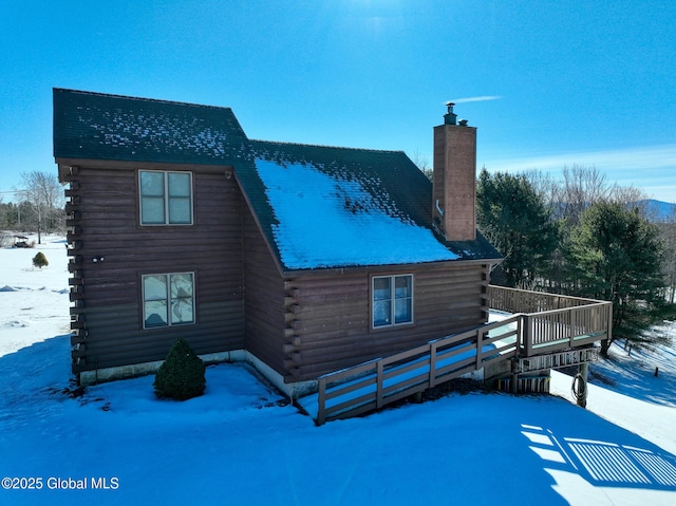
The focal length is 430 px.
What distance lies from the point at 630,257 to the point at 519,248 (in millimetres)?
8130

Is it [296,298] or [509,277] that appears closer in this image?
[296,298]

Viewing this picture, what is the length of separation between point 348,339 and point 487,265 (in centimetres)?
542

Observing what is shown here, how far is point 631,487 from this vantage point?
8.12m

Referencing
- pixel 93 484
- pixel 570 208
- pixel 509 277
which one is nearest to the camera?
pixel 93 484

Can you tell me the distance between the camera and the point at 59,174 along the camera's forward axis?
1220 cm

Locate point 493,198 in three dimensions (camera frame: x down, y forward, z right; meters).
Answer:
(-4.31, 34.00, 12.24)

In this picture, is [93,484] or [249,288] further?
[249,288]

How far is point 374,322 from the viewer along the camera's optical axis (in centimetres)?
1196

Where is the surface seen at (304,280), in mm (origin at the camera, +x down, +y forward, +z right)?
(677, 10672, -820)

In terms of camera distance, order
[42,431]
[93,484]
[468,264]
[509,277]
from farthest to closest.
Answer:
[509,277] → [468,264] → [42,431] → [93,484]

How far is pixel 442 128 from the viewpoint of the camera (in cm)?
1399

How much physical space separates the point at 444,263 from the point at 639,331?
18.9 metres

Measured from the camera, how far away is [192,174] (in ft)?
40.1

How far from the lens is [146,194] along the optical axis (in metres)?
11.7

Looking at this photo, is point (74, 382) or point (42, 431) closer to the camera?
point (42, 431)

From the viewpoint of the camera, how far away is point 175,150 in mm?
11961

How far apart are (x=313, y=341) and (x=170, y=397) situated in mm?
3582

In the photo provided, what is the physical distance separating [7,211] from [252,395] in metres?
86.8

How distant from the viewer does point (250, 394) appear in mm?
10703

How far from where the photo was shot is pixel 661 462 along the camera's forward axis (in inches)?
380

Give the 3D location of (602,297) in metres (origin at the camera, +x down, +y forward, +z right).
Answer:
(2.64, 25.72, 15.72)

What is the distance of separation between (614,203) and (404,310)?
20945 mm
